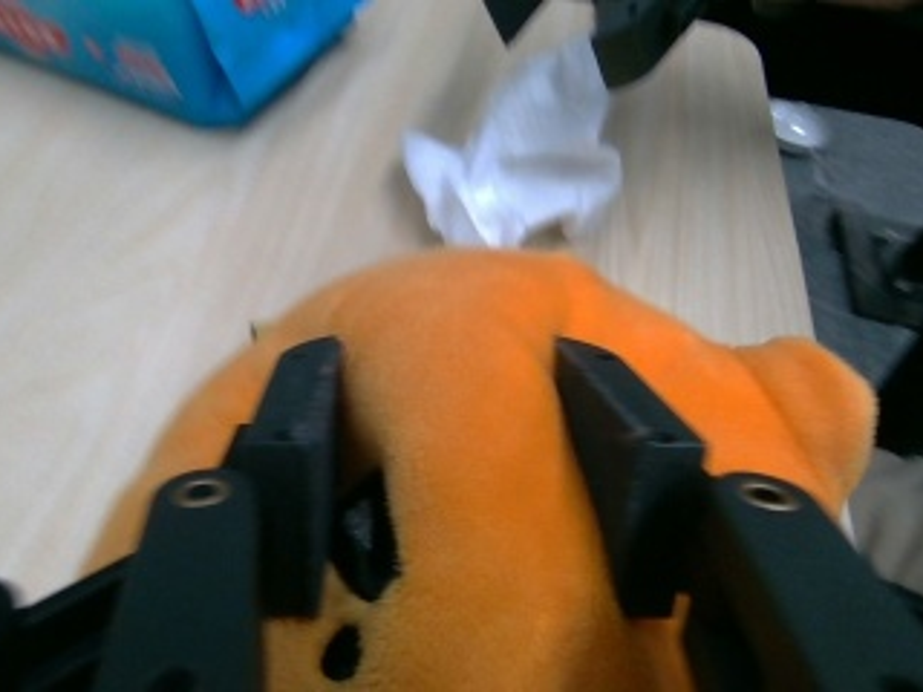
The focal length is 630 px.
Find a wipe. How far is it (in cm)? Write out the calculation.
Location: (532, 177)
Endpoints: (426, 202), (601, 128)
Apparent size = sqrt((601 - 426)**2 + (202 - 128)**2) = 190 px
Physical size ~ 6.7 cm
Distance from the camera = focal length * physical size / apparent size = 630 * 6.7 / 190 = 22.2 cm
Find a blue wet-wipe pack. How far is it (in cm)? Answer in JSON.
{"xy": [197, 56], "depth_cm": 24.2}
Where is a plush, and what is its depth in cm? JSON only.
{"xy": [497, 615], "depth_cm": 7.5}
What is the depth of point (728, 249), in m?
0.252
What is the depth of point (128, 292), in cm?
21.8
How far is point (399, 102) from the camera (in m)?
0.294
